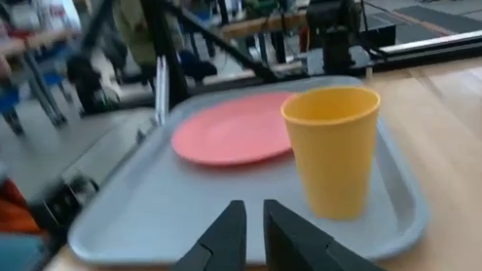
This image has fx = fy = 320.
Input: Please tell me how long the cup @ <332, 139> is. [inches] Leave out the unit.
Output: 4.9
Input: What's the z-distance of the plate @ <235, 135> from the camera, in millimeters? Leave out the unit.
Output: 512
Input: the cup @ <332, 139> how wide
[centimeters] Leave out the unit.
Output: 6.4
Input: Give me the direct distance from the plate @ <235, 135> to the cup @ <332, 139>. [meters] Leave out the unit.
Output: 0.275
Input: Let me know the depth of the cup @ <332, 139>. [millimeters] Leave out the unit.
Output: 247
